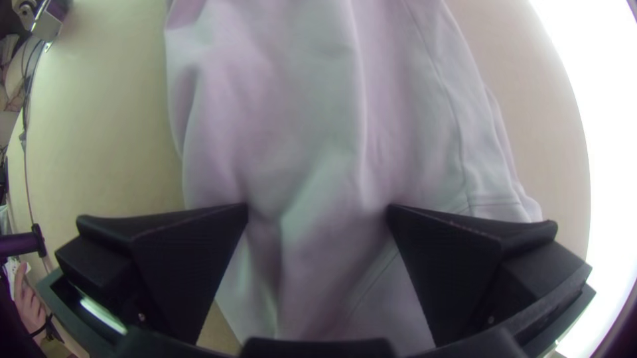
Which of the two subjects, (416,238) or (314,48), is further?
(314,48)

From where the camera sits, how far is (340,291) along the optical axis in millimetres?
97

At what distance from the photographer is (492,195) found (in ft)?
0.33

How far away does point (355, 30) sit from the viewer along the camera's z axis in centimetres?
10.3

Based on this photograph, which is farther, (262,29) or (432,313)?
(262,29)

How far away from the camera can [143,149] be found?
0.10 metres

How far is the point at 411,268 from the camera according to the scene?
0.08m

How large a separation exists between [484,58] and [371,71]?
9.0 centimetres

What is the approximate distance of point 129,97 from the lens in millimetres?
102

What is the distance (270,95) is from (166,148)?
65mm

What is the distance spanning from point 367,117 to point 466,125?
0.198 ft

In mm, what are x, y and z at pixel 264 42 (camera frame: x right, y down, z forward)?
(-27, -54, 101)

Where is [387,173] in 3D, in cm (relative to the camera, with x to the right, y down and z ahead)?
(3.2, 1.0, 10.2)

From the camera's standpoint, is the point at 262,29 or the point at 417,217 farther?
the point at 262,29

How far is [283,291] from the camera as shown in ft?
0.31

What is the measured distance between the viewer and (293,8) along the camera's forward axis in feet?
0.33

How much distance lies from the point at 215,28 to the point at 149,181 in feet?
0.30

